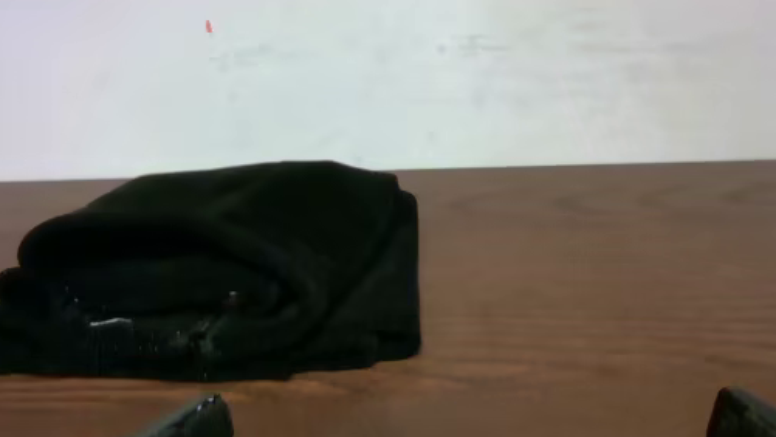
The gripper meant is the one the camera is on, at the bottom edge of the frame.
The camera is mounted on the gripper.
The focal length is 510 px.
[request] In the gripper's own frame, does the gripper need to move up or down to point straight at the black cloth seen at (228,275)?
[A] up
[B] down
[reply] [B] down
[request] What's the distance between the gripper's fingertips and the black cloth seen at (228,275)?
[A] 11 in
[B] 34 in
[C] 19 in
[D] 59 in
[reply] [A] 11 in
